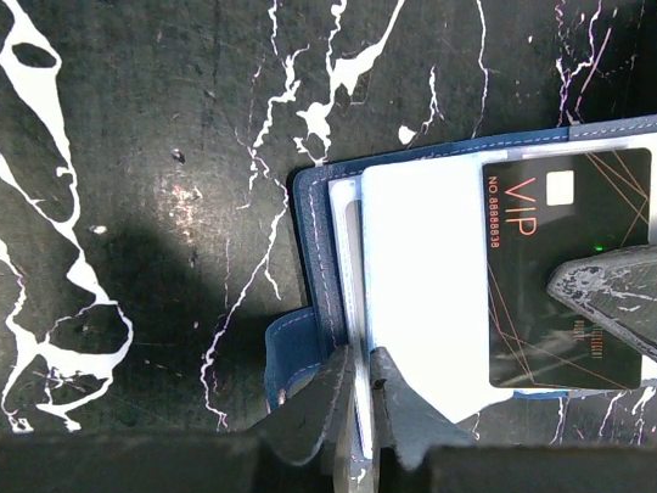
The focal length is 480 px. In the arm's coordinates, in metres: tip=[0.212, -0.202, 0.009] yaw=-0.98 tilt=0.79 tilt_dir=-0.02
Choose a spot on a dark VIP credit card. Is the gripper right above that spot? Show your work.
Dark VIP credit card: at (556, 209)
Spot straight below the gripper: (359, 358)
Offset right in the picture ≈ 0.070 m
Offset up in the picture ≈ 0.046 m
Picture right, in the arm's axes = (cos(yaw), sin(yaw)) = (cos(-0.98), sin(-0.98)) = (0.557, -0.830)
Picture up, in the arm's axes = (-sin(yaw), cos(yaw)) = (0.830, 0.557)
Move = offset right × picture right + offset up × picture up = 0.070 × (0.557, -0.830) + 0.046 × (0.830, 0.557) = (0.077, -0.032) m
Target = tip + move = (0.212, -0.202) + (0.077, -0.032) = (0.289, -0.234) m
Distance to move = √(0.077² + (-0.032)²) = 0.083 m
Lined up (within 0.02 m)? 0.083 ≥ 0.02, so no
